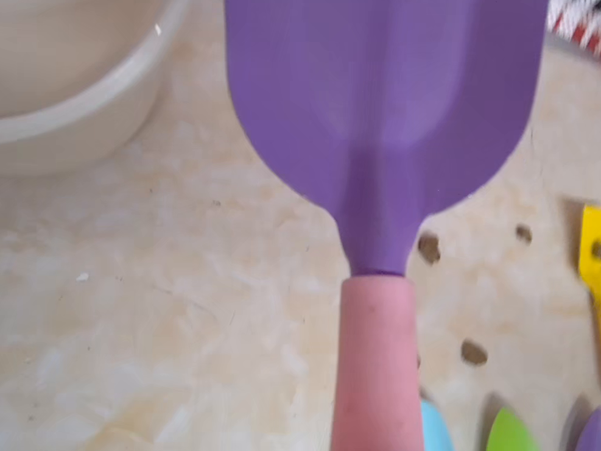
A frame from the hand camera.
(1) In terms of depth, which comes first from the camera: the hand trowel at <385, 64> or the cream bucket at <36, 31>?
Solution: The hand trowel.
(2) The cream bucket at <36, 31> to the spot at <86, 99>, how far? Roughly is fine.
Solution: About 3 cm.
(3) What's the depth to the spot at <159, 372>? Roughly is fine.
Solution: About 29 cm.
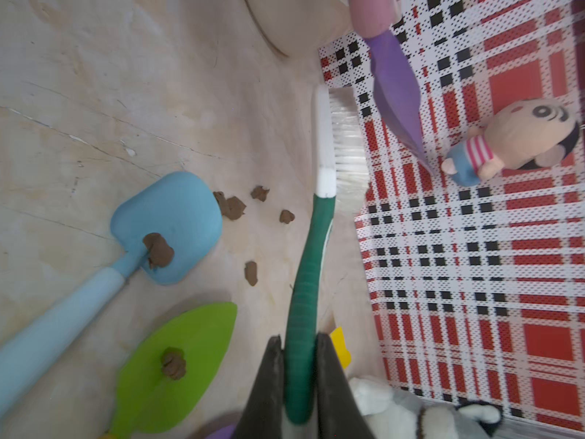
(4) In terms of depth, which comes first from the camera: the brush at <324, 152> or the spot at <479, 200>?
Solution: The brush at <324, 152>.
(5) The brush at <324, 152> to the spot at <479, 200>, how far? Roughly is fine.
Solution: About 54 cm.
(6) What's the depth to the spot at <532, 229>? Roughly is fine.
Solution: About 47 cm.
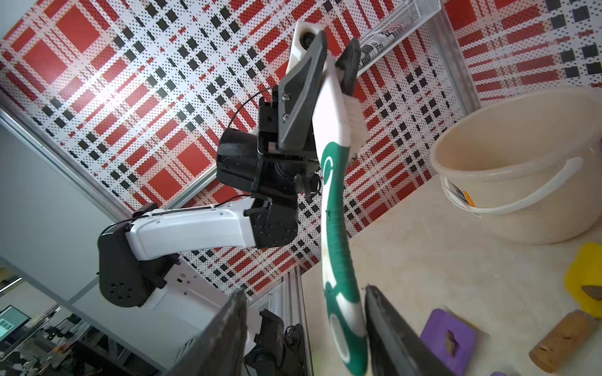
(7) In terms of depth, which comes first from the camera: the spot at <526, 68> or the spot at <132, 239>?
Solution: The spot at <132, 239>.
(8) The bucket at <520, 221> to the spot at <101, 17>, how far? Roughly is fine.
Solution: About 92 cm.
(9) What's the depth to the bucket at <520, 221>? Roughly is fine.
Solution: About 33 cm.
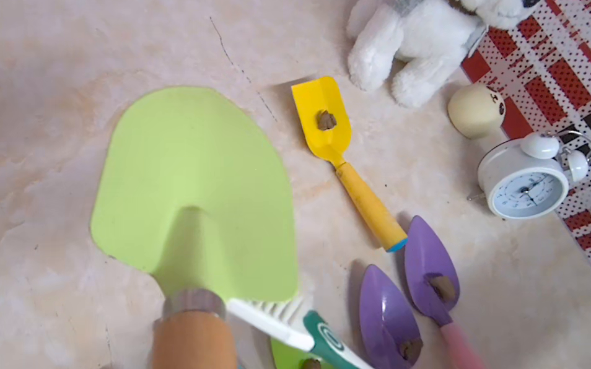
(10) In terms of depth, which comes first from the camera: the spot at <542, 96> or the spot at <359, 184>?
Solution: The spot at <359, 184>.
(11) The spot at <542, 96> to the spot at <52, 8>, how far? Roughly is fine.
Solution: About 67 cm.
(12) What's the depth to the spot at <52, 8>? Roughly is fine.
Solution: About 41 cm.
